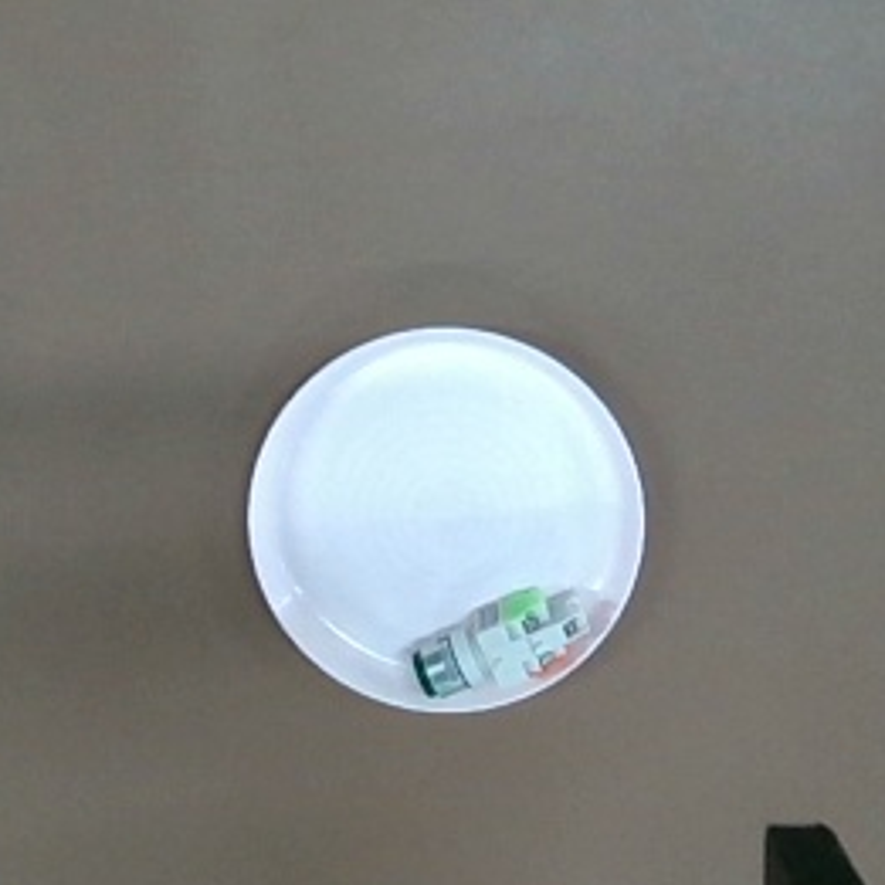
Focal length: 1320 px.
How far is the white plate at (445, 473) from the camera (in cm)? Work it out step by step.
Real size ≈ 18.5 cm
Edges: (249, 520), (642, 520)
Size in pixels = 642 - 249 = 393 px
Distance = focal length * real size / size in pixels = 1320 * 18.5 / 393 = 62.1 cm
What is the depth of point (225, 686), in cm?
64.4
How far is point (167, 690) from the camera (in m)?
0.645
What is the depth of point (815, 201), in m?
0.602
